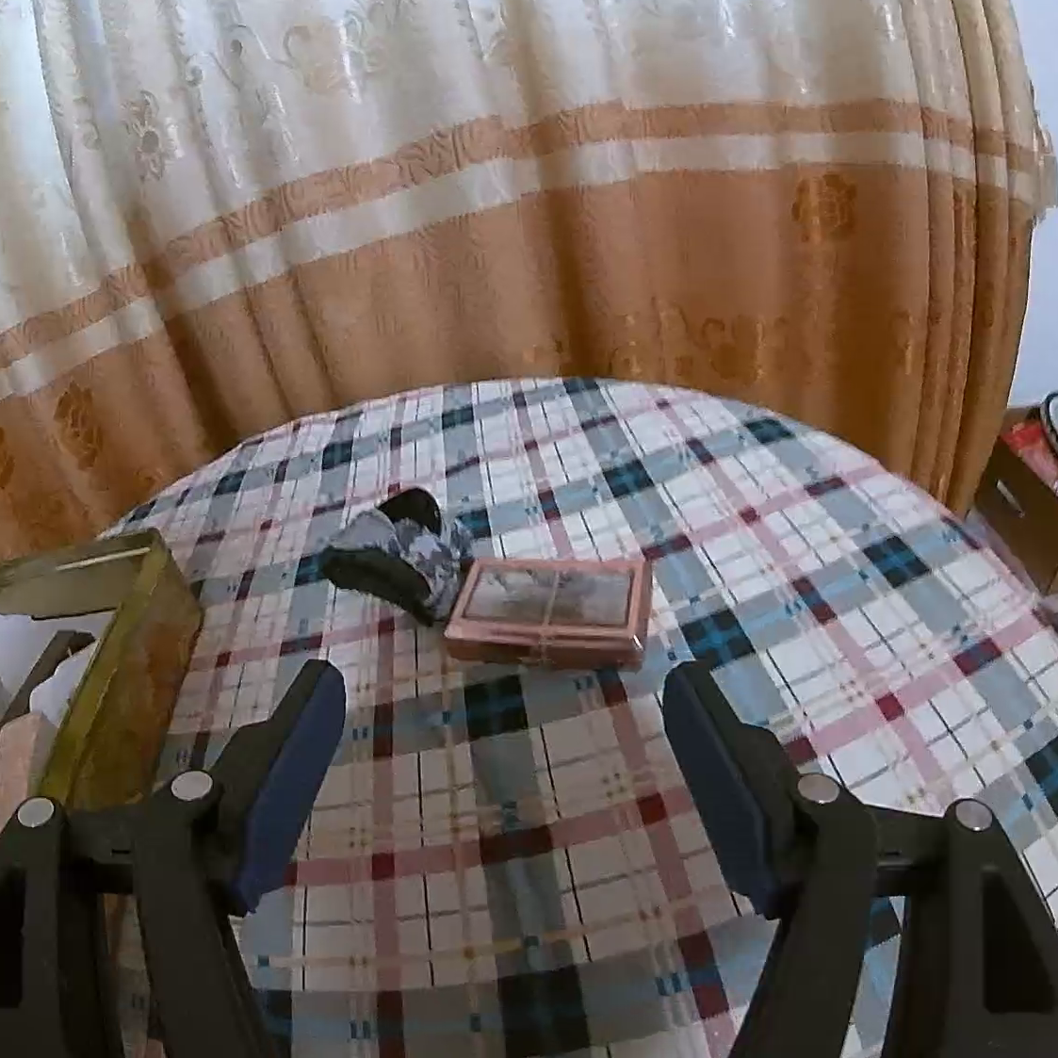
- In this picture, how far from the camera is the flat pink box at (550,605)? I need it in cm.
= 20.7
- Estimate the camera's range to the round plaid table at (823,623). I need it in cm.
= 18.1
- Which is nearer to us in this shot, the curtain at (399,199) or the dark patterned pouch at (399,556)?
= dark patterned pouch
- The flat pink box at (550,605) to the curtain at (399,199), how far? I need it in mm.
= 337
